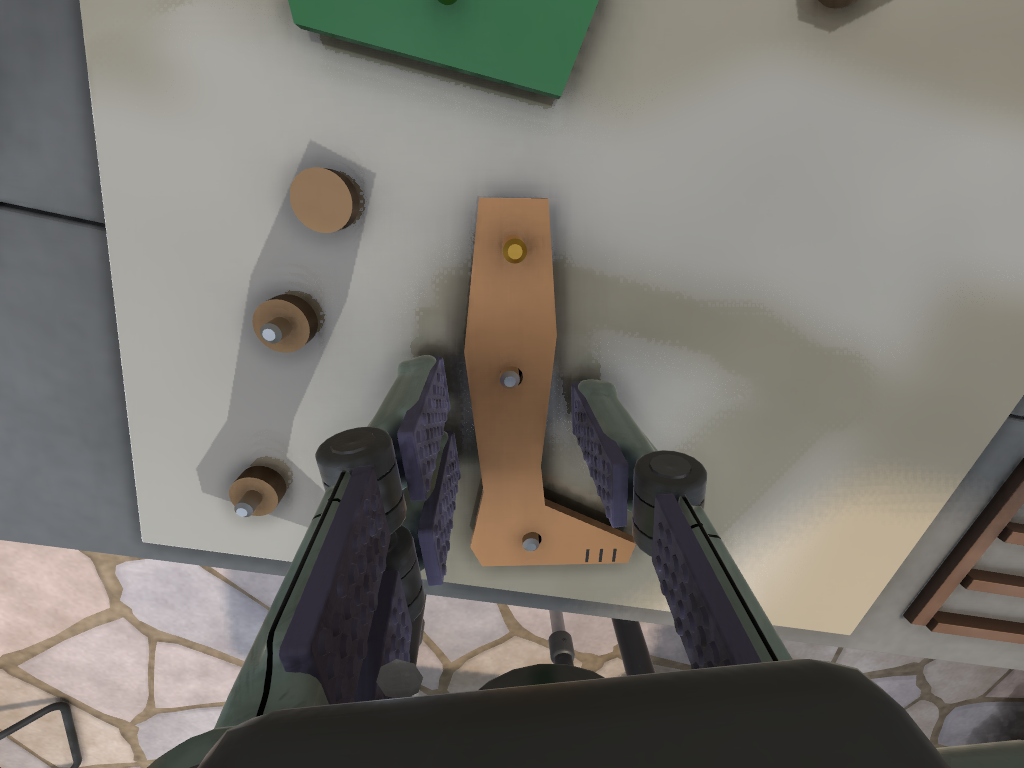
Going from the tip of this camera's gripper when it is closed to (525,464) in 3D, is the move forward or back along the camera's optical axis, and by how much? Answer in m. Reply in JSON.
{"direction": "forward", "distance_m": 0.018}

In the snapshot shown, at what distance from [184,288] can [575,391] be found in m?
0.120

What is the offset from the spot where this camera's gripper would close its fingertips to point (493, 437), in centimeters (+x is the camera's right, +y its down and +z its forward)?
(-0.7, 0.1, 1.4)

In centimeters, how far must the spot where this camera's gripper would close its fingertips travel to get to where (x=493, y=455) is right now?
1.9

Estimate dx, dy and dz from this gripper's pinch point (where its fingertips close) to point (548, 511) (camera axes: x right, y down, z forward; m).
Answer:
(0.012, 0.028, 0.026)

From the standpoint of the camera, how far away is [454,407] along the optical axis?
153mm

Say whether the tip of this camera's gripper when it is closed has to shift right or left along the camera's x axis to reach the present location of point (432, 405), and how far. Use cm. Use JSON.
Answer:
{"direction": "left", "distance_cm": 2.1}

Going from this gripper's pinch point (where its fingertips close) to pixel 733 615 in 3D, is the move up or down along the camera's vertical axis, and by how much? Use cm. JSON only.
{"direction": "down", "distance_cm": 1.6}

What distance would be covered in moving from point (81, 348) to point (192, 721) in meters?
1.953

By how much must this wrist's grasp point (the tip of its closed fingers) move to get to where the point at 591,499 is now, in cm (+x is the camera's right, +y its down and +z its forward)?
(2.9, 2.7, 3.9)

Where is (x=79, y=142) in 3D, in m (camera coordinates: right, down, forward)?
(-0.121, -0.067, 0.127)

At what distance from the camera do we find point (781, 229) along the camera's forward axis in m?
0.135

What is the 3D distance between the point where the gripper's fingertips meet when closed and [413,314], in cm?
5.0

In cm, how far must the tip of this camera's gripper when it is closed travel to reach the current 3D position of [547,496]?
4.7

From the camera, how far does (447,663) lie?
1427 millimetres

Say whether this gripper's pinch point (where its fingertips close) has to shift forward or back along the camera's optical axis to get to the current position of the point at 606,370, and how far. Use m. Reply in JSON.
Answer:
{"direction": "forward", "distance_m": 0.018}

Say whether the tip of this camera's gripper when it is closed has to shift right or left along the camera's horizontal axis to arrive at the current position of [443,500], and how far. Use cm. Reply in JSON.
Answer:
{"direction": "left", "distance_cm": 1.9}

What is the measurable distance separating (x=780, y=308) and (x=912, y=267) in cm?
4.1

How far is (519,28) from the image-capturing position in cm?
10.4

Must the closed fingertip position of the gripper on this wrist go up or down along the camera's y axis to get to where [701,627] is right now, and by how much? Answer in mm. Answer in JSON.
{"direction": "down", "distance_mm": 21}
